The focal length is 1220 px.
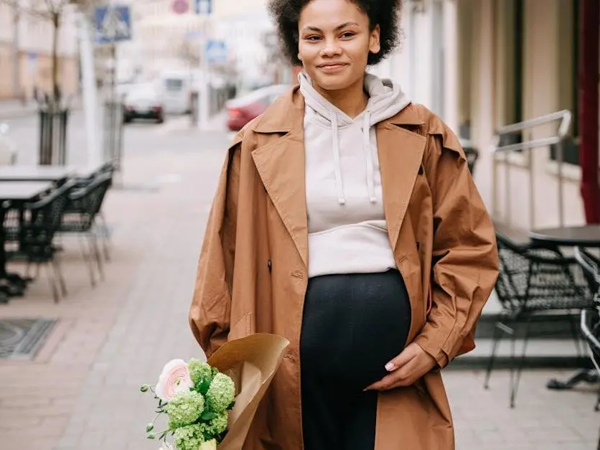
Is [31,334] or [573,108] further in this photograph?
[573,108]

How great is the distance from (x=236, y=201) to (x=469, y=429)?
3.28 m

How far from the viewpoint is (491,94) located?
48.9 feet

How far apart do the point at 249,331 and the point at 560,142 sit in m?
7.42

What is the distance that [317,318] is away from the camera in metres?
2.76

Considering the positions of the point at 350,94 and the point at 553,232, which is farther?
the point at 553,232

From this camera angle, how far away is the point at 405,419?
2.78 metres

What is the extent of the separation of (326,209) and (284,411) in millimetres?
477

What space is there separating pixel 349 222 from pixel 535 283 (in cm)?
387

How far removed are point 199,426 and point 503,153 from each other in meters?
11.8

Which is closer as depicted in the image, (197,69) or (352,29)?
(352,29)

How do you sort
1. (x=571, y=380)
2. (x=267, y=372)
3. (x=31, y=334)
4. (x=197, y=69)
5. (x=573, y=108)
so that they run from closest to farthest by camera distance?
1. (x=267, y=372)
2. (x=571, y=380)
3. (x=31, y=334)
4. (x=573, y=108)
5. (x=197, y=69)

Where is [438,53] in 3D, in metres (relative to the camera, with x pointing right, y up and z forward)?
(2.10, 2.61, 18.50)

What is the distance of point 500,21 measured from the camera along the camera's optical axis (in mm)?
14416

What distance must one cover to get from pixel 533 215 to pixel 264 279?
10.3 metres

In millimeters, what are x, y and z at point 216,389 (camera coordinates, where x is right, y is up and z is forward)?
(-179, -352, 2610)

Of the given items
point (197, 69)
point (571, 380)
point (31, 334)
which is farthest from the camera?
point (197, 69)

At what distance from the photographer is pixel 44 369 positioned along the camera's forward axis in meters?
7.24

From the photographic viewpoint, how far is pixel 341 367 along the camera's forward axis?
9.07ft

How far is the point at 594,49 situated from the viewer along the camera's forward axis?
27.8ft

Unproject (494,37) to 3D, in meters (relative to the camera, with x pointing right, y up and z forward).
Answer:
(2.35, 2.27, 14.75)

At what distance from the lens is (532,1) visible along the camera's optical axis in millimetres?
12994

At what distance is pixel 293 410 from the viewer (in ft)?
9.17
